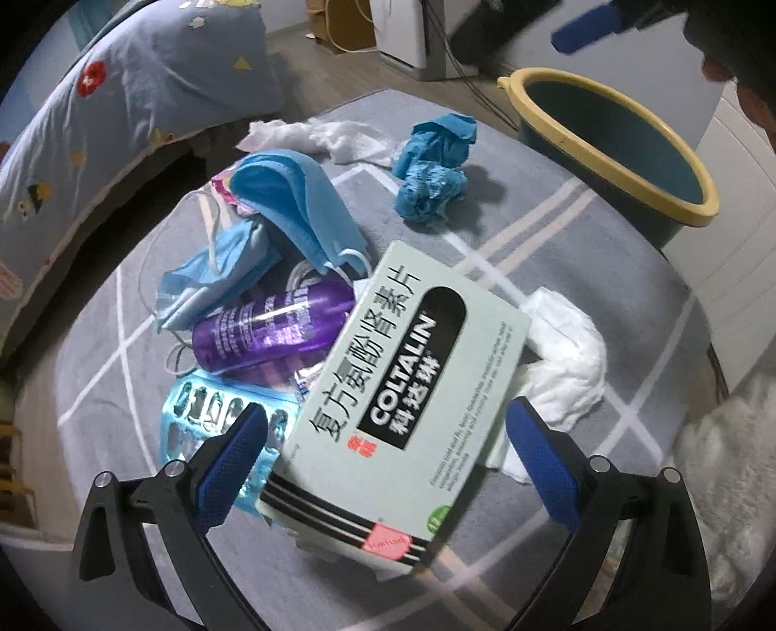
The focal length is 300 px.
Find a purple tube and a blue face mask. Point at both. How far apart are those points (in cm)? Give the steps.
Purple tube: pixel (303, 321), depth ≈ 13.0 cm
Blue face mask: pixel (284, 185), depth ≈ 12.2 cm
Difference across the image ≈ 6.4 cm
Depth difference = 13.0 - 12.2 = 0.8 cm
Distance = √(difference across the image² + depth difference²) = √(6.4² + 0.8²) = 6.4 cm
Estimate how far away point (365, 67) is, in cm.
83.9
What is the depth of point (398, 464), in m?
0.102
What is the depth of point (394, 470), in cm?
10.2
